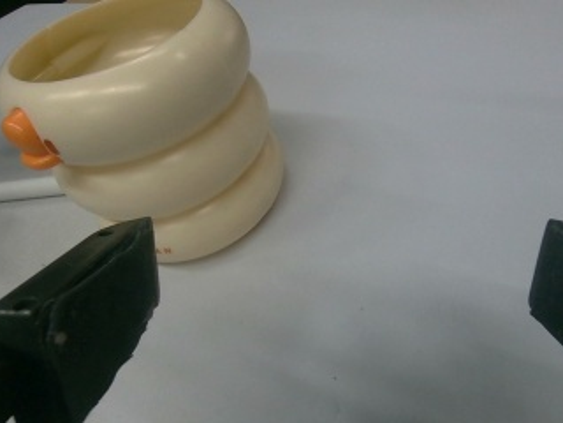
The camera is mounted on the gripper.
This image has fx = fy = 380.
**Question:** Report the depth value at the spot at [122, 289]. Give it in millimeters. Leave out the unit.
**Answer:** 76

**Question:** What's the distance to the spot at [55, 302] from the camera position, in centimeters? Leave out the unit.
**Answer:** 6.1

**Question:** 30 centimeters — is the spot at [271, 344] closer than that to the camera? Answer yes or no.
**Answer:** Yes.

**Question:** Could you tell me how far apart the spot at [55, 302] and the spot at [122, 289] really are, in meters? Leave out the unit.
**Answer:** 0.016

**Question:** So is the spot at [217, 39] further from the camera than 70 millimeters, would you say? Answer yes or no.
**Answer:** Yes.

